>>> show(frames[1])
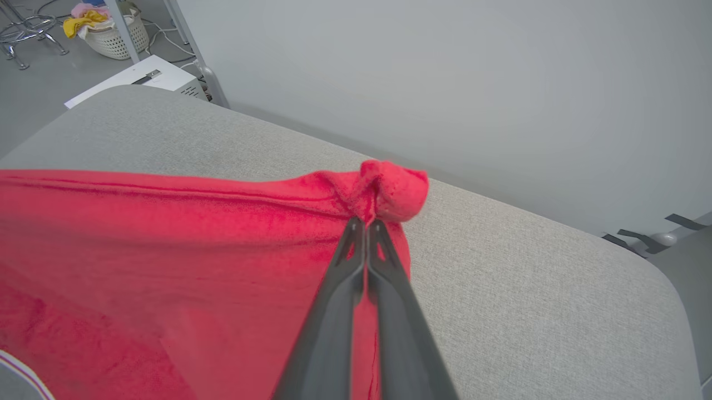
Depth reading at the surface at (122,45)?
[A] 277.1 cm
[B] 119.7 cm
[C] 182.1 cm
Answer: B
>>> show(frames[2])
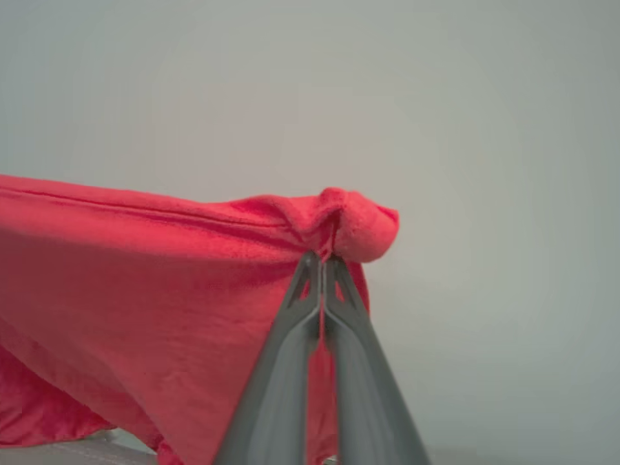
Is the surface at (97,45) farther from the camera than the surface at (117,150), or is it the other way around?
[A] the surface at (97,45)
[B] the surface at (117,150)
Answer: B
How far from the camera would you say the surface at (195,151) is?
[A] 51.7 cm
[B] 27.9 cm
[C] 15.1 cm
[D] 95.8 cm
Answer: B
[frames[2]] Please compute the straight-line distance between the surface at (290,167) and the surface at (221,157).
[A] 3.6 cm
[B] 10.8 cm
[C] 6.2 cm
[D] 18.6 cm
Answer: C
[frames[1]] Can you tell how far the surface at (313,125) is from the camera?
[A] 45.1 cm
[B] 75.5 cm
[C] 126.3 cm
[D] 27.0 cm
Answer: B
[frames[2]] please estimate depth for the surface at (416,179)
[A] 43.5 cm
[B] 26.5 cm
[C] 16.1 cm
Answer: B
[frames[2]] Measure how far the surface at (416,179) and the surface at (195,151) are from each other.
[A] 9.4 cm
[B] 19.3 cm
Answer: B
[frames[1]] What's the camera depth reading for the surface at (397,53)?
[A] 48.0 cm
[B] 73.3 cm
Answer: A
